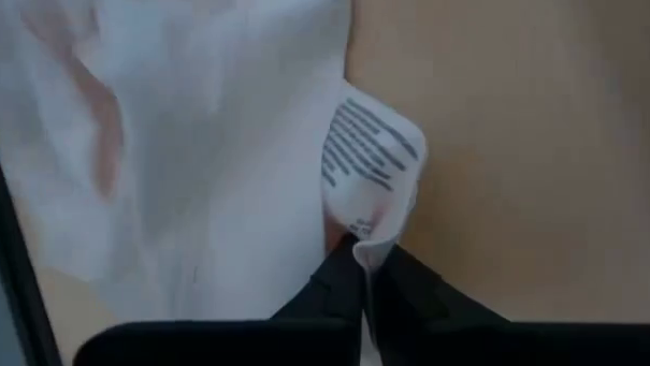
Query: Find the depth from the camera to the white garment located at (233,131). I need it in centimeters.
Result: 13.9 centimeters
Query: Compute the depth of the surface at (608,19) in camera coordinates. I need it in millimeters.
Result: 111 millimeters
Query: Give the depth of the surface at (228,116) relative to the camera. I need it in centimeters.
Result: 13.8 centimeters
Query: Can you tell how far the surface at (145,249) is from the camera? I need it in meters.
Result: 0.149 meters
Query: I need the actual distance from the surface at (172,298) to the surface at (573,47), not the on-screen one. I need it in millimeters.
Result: 176 millimeters
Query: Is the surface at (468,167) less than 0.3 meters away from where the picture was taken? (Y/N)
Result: Y
